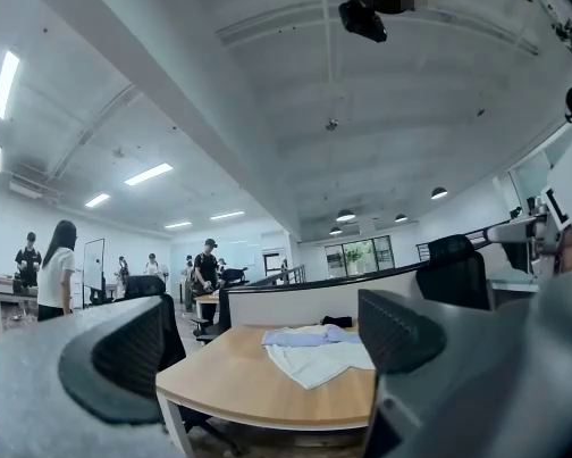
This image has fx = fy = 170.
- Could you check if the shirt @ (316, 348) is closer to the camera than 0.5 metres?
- No
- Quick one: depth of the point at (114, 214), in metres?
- Approximately 3.81 metres
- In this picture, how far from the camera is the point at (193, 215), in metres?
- Approximately 5.82 metres
